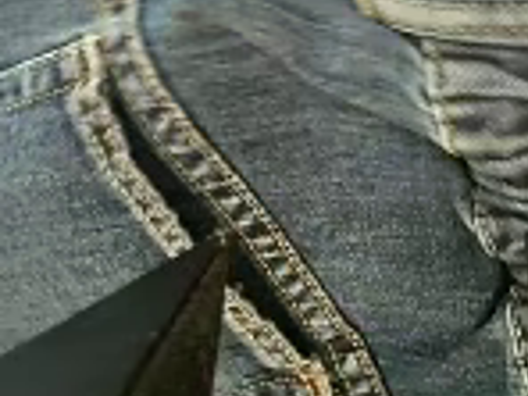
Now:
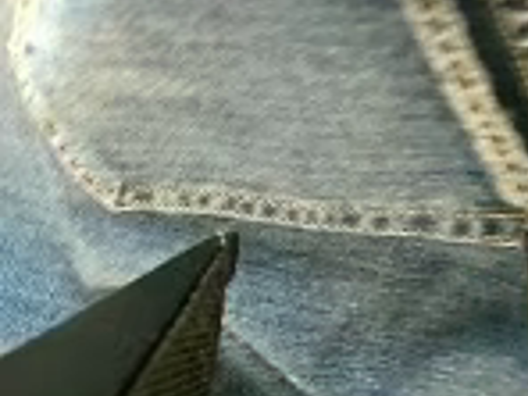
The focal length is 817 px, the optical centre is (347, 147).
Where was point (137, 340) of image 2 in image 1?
on the gripper
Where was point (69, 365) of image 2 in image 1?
on the gripper
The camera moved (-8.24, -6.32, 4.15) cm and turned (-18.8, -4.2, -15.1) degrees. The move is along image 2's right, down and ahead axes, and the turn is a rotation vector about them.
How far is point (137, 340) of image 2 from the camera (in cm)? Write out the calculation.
Same point in image 1: it moves with the camera, so can't triangulate
Estimated depth ≈ 11.8 cm
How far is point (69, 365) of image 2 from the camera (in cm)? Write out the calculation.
Same point in image 1: it moves with the camera, so can't triangulate
Estimated depth ≈ 10.9 cm
